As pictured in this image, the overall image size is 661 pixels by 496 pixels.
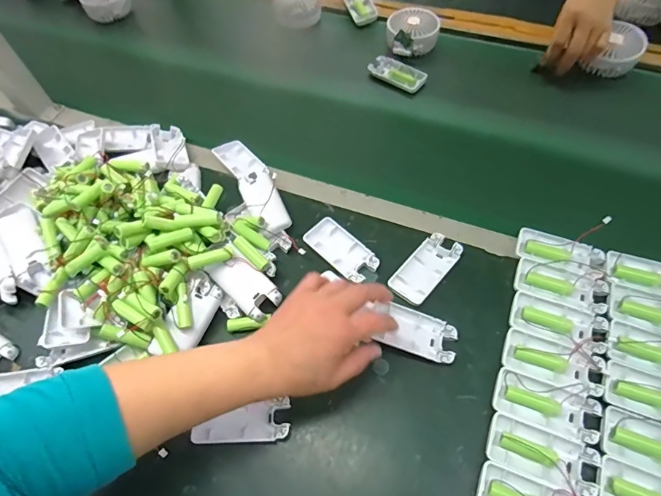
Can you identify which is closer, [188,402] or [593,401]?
[188,402]

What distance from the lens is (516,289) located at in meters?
0.48

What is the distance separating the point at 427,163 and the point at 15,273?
0.55m

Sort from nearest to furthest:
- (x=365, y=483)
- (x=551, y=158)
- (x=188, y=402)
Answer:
1. (x=188, y=402)
2. (x=365, y=483)
3. (x=551, y=158)

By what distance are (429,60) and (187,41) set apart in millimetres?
532

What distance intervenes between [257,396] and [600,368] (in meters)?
0.34

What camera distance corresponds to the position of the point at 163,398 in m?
0.32

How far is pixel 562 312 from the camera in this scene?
1.525 feet

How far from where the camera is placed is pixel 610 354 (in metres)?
0.44

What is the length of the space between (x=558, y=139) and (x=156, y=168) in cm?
57.7

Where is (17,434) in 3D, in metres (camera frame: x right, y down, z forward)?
(-0.213, 0.127, 0.289)

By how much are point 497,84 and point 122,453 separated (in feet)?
2.65

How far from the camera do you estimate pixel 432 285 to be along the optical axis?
489 mm

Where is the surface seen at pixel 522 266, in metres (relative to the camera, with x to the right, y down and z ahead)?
(0.221, 0.022, 0.490)

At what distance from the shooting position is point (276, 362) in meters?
0.35

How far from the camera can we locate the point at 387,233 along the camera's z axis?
0.54 metres

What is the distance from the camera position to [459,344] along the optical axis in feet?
1.52

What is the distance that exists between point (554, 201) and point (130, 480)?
602 mm

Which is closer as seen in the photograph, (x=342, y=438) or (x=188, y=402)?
(x=188, y=402)

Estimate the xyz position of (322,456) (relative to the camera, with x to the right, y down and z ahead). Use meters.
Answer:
(-0.008, 0.203, 0.413)

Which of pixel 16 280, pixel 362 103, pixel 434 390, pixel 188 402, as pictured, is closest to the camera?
pixel 188 402

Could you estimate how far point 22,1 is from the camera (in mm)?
952
